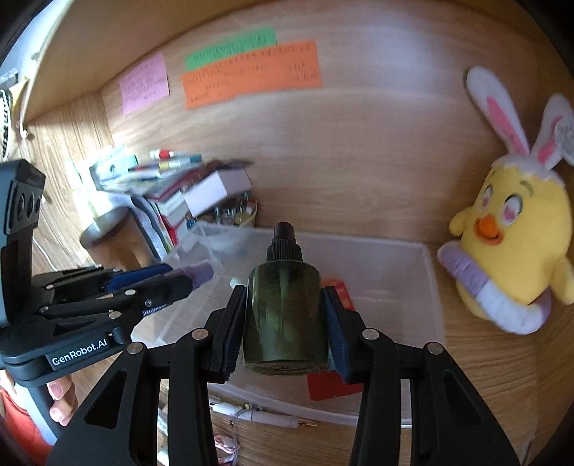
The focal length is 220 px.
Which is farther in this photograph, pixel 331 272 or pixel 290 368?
pixel 331 272

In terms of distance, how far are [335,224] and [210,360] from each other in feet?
0.94

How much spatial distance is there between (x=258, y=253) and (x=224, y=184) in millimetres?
99

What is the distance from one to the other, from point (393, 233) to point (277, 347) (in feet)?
0.92

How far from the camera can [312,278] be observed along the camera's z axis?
108 millimetres

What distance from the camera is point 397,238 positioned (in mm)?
302

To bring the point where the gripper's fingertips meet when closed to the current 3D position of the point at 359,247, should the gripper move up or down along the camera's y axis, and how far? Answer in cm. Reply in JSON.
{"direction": "up", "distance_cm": 2.8}

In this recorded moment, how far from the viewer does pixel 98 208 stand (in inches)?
10.37

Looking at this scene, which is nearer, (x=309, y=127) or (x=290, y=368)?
(x=290, y=368)

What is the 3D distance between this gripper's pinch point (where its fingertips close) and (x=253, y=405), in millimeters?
111

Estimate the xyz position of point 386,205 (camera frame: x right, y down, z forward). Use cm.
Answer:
(14.2, -4.6, 28.0)

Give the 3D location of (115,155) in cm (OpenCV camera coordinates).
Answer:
(-35.2, -17.4, 34.4)

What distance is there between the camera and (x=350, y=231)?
324 mm

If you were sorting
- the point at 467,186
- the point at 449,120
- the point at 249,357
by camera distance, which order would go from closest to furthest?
the point at 249,357 < the point at 449,120 < the point at 467,186

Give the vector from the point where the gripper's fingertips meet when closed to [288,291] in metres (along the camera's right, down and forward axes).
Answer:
(0.002, -0.012, -0.031)

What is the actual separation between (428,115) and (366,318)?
9.60 inches

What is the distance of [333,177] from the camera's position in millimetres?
285

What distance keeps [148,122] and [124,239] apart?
241mm

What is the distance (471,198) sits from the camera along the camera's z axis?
0.22 m

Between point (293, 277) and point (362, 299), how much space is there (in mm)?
162

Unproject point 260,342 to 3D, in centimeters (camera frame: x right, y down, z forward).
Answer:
(-1.0, 4.3, 8.5)

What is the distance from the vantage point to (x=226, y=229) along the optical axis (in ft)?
0.81

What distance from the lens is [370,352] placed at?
0.07 meters

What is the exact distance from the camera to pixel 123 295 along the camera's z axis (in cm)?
10.1

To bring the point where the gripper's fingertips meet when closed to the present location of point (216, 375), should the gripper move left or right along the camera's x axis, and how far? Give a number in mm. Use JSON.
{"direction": "left", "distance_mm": 24}

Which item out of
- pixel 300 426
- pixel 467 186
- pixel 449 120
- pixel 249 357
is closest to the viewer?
pixel 249 357

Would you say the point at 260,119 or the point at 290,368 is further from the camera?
the point at 260,119
